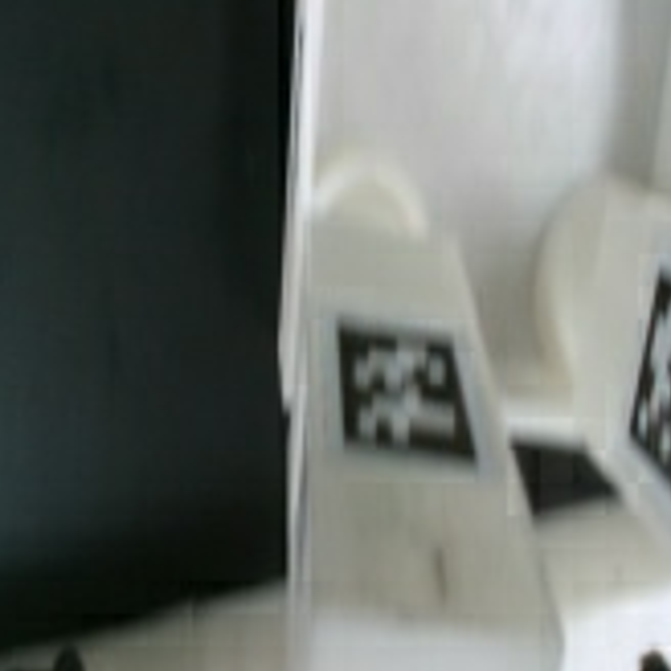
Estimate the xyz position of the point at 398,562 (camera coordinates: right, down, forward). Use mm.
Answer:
(8, 16, 80)

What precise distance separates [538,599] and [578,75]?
11.3 centimetres

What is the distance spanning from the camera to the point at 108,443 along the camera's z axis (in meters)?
0.170

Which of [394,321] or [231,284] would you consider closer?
[394,321]

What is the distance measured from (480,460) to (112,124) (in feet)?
0.355

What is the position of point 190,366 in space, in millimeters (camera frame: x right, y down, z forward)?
(-39, 5, 170)

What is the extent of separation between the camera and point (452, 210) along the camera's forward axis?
17.1 centimetres

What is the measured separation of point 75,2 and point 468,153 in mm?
99

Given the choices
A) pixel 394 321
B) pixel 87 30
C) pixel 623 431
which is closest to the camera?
pixel 394 321

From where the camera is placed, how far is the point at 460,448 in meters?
0.094

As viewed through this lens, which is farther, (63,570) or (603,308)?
(63,570)

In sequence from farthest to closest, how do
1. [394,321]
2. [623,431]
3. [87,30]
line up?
[87,30], [623,431], [394,321]

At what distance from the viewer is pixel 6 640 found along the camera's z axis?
17.4 centimetres

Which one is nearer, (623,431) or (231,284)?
(623,431)

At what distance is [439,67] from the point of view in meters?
0.166

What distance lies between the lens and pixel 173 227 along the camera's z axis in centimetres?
16.5

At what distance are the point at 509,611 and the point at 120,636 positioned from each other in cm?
12.9

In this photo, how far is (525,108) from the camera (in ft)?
0.557

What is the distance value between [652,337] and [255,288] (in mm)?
93

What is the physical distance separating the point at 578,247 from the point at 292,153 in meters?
0.073

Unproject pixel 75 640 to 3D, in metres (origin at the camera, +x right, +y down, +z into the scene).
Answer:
(-0.072, 0.048, 0.176)

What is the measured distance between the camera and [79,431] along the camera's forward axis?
0.169m

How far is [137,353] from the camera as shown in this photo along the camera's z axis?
168 millimetres
